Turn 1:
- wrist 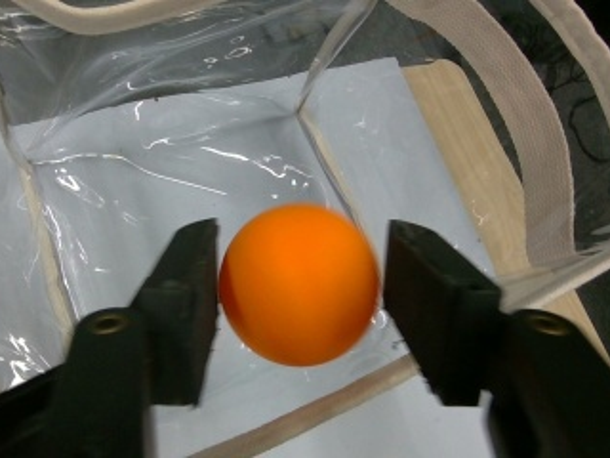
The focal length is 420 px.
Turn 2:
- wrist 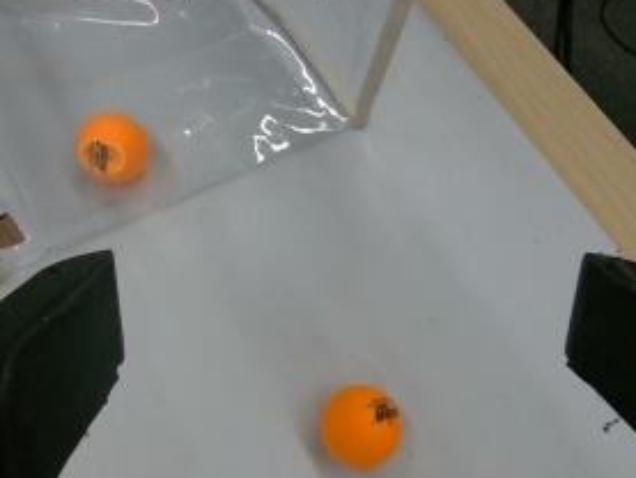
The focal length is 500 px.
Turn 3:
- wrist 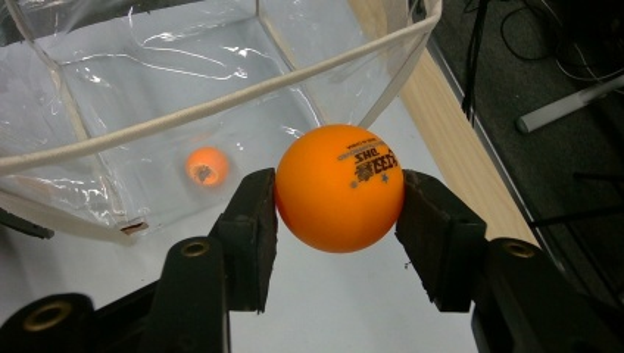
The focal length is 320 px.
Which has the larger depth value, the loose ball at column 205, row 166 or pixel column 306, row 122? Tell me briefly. Pixel column 306, row 122, it's more distant.
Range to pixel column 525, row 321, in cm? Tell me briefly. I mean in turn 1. Somewhere near 7.0 cm.
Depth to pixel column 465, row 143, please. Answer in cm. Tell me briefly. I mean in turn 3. 44.2 cm.
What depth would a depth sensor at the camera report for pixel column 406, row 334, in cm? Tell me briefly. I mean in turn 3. Close to 34.1 cm.
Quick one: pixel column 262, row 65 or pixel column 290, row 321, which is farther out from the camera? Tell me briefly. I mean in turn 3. Pixel column 262, row 65, it's more distant.
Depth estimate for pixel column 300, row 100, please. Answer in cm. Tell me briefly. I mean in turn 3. It's 38.1 cm away.
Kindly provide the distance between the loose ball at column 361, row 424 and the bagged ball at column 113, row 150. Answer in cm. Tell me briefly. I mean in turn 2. About 19.4 cm, straight-line.
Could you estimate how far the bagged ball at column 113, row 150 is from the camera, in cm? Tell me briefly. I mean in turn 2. Approximately 27.2 cm.
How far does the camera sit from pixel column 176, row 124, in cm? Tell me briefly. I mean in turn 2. I'd estimate 32.0 cm.
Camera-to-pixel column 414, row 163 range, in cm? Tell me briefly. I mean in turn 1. Close to 40.2 cm.
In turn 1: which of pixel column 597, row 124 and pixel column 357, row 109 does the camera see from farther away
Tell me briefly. Farther: pixel column 597, row 124
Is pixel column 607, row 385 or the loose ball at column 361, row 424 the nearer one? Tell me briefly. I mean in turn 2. The closer one is pixel column 607, row 385.
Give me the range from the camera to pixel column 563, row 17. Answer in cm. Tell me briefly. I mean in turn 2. Approximately 133.4 cm.
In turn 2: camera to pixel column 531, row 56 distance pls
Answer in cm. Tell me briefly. That's 42.5 cm.
